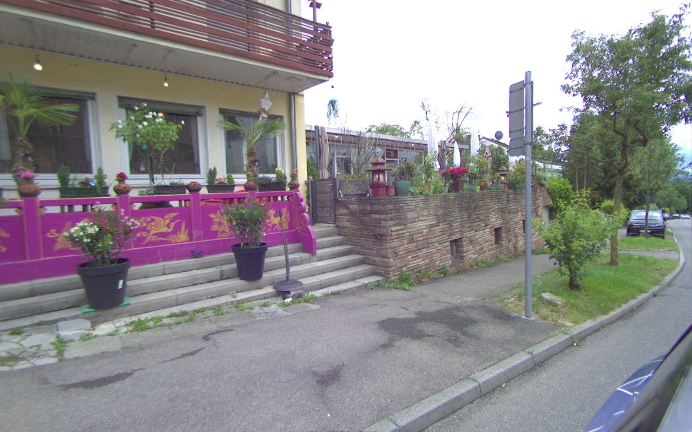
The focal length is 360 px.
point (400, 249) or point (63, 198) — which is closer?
point (63, 198)

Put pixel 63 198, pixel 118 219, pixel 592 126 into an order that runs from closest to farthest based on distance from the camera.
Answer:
pixel 63 198 < pixel 118 219 < pixel 592 126

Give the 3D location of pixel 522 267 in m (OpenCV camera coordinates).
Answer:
(4.88, 1.44, 9.65)

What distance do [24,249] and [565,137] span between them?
1176cm

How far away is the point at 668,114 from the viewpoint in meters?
8.02

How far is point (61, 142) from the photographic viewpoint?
9.12m

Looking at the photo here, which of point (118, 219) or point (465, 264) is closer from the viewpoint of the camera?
point (118, 219)

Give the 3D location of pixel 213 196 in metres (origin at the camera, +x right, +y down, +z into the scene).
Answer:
(-2.17, -0.25, 6.07)

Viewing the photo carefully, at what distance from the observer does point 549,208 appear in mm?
16843

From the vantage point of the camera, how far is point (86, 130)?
6516 mm

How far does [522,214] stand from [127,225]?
41.0 ft

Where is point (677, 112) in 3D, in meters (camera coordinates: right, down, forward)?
(8.74, -2.49, 9.32)

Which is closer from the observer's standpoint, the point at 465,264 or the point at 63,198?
the point at 63,198

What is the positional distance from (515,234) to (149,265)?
1124 cm

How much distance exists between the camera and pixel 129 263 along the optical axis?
4498 millimetres

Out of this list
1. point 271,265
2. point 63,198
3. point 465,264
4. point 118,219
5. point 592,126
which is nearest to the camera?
point 63,198

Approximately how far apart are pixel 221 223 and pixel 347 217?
2670 mm

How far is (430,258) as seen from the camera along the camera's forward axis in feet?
25.9

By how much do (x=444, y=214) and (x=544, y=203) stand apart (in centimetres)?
922

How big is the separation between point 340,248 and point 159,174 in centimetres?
388

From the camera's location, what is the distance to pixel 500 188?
37.0 feet

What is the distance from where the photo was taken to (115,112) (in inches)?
256

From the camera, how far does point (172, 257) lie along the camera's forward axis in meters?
5.61
